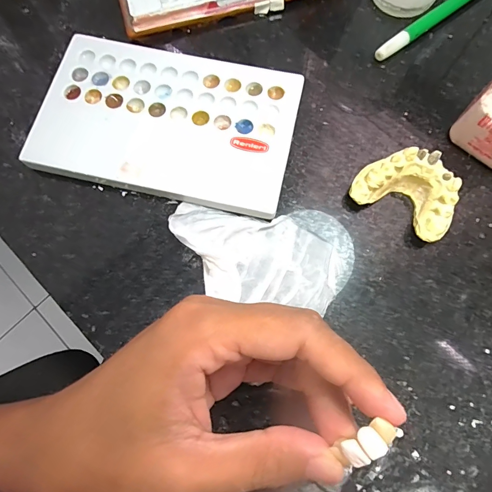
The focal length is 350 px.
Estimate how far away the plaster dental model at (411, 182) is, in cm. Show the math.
Opposite edges: (356, 174), (450, 227)
Real size ≈ 6.0 cm
Apparent size = √((450 − 356)² + (227 − 174)²) = 108 px
Depth = focal length × real size / apparent size = 350 × 6.0 / 108 = 19.4 cm
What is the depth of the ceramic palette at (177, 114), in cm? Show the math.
Opposite edges: (44, 95), (290, 148)
Real size ≈ 15.3 cm
Apparent size = √((290 − 44)² + (148 − 95)²) = 252 px
Depth = focal length × real size / apparent size = 350 × 15.3 / 252 = 21.2 cm
